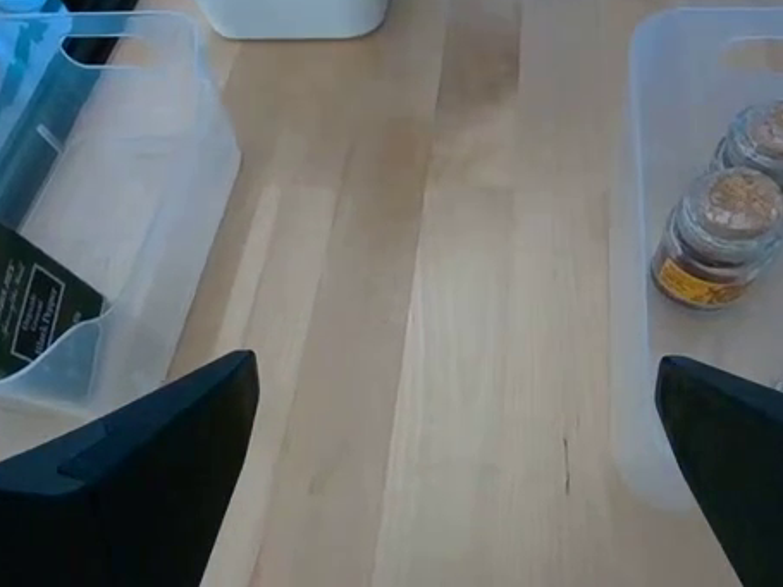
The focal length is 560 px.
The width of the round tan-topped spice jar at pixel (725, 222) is 0.041 m.
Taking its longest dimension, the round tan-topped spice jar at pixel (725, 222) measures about 0.062 m.
